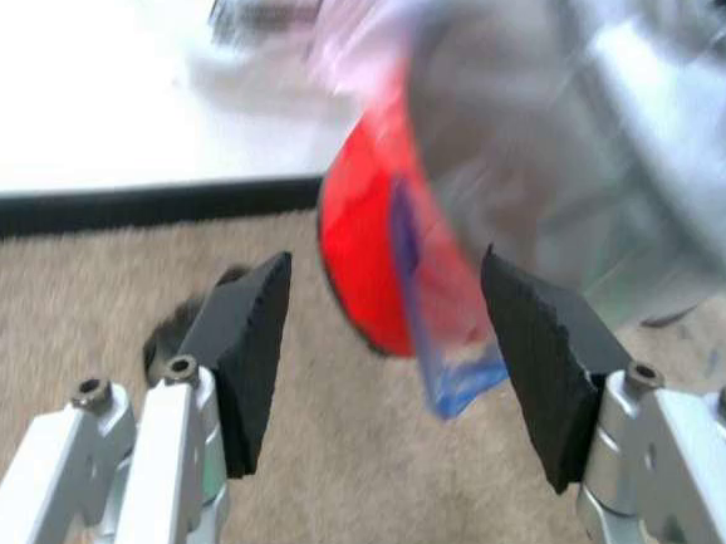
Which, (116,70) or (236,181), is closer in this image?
(116,70)

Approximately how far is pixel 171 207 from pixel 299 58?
23.9 centimetres

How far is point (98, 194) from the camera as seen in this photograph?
466 mm

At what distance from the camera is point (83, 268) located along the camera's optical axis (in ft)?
1.53

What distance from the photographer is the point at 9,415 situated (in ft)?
1.22

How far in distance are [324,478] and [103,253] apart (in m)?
0.33

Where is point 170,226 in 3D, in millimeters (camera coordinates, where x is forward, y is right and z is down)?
(533, -255, -45)

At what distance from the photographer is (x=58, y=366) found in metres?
0.41

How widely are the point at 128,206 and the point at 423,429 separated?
0.42 meters

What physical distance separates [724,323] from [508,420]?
0.63 m

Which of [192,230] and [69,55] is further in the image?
[192,230]

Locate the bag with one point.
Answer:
(457, 367)

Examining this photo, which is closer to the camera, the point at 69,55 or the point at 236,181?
the point at 69,55

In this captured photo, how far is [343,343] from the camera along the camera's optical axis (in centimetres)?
54.3

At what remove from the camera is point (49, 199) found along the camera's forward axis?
44.2 centimetres

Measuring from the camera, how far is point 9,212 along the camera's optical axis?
431 mm

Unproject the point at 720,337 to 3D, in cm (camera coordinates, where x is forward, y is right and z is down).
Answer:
(83.0, 72.0, 9.9)

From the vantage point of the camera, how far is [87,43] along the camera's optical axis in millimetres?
370
